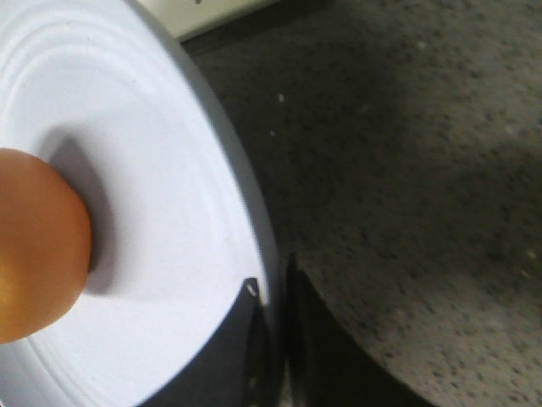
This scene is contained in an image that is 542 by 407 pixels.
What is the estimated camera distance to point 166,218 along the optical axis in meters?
0.150

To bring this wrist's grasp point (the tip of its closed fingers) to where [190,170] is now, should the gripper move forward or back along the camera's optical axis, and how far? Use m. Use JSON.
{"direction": "forward", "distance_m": 0.023}

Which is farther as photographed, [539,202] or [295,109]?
[295,109]

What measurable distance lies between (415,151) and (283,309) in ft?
0.313

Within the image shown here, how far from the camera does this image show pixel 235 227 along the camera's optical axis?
13.5 centimetres

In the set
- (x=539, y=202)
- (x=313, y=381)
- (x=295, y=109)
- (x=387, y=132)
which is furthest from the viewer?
(x=295, y=109)

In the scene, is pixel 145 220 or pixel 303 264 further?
pixel 303 264

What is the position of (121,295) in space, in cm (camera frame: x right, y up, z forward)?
(-6.0, -4.2, 17.2)

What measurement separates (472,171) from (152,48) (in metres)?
0.116

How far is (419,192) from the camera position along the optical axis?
0.164m

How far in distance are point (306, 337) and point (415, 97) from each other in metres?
0.113

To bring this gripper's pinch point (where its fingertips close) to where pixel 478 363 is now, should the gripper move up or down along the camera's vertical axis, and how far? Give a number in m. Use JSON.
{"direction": "down", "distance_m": 0.032}

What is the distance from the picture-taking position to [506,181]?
14.5 centimetres

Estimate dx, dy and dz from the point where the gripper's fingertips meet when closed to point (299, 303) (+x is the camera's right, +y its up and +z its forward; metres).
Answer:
(0.004, 0.007, -0.022)

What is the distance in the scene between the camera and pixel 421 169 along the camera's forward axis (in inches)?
6.39

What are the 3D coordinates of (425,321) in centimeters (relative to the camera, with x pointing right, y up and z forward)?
(6.3, -5.1, 16.8)

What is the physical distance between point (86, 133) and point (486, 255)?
6.11 inches

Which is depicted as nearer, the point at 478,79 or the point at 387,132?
the point at 478,79

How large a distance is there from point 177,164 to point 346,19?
0.313 ft

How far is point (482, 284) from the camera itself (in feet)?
0.503

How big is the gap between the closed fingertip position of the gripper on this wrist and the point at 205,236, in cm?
3.9

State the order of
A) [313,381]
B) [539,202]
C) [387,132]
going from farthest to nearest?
[387,132], [539,202], [313,381]

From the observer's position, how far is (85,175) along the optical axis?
0.548 ft

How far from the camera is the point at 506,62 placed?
14.2cm

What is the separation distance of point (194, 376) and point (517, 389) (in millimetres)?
134

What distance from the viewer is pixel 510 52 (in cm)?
14.1

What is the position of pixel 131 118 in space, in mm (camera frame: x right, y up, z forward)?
(-48, 26, 147)
